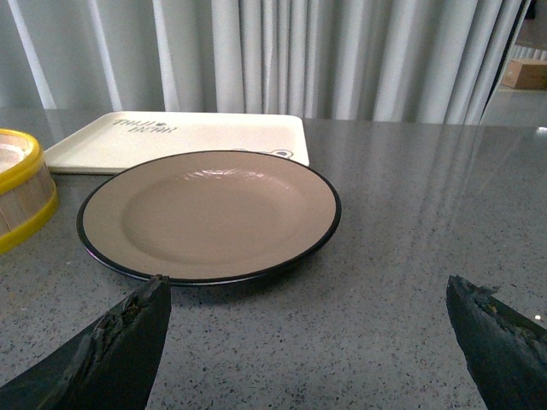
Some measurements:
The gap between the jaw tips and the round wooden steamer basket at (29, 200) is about 34 cm.
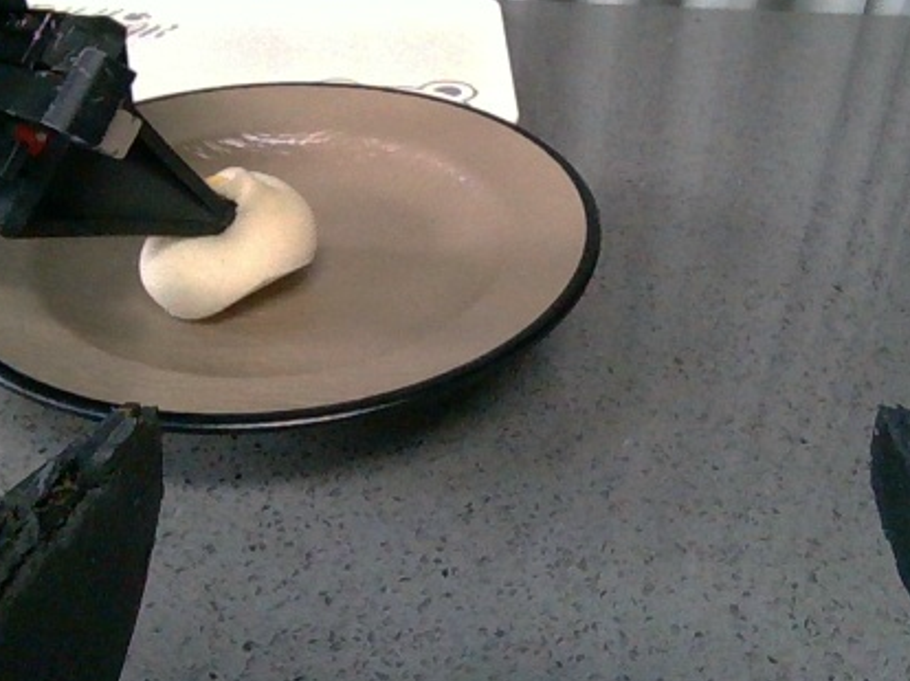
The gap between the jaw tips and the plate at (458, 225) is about 24 cm.
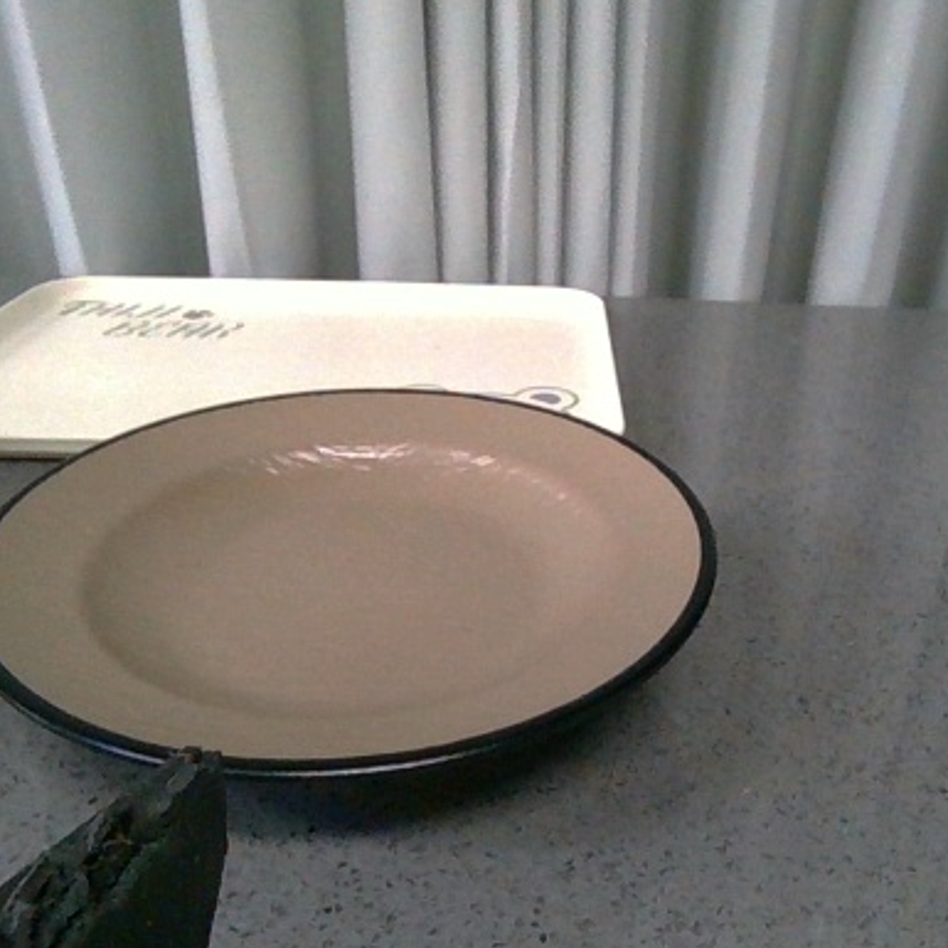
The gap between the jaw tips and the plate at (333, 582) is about 25 cm.
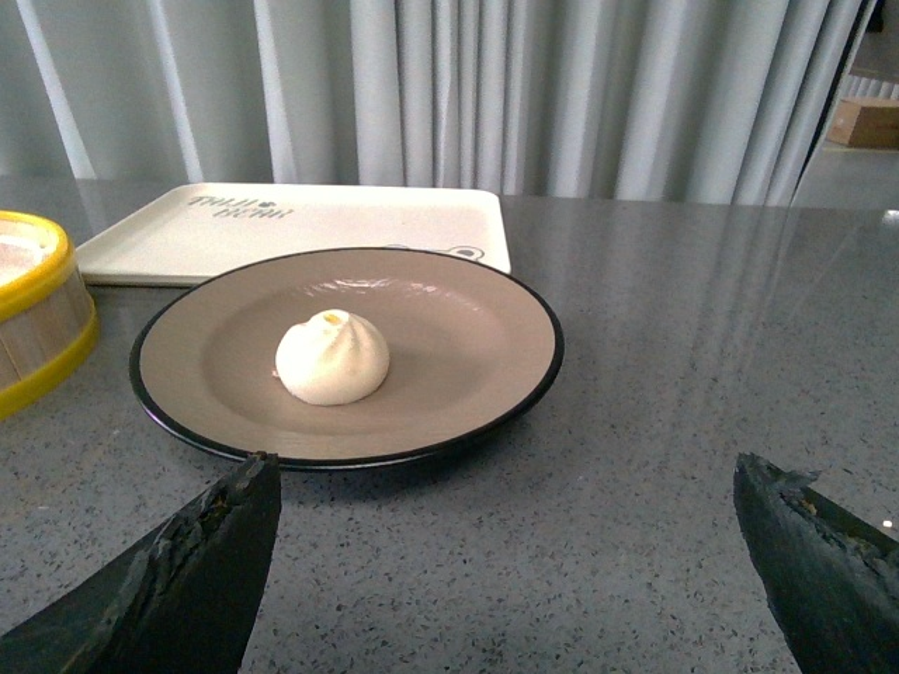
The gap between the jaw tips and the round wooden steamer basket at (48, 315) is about 34 cm.
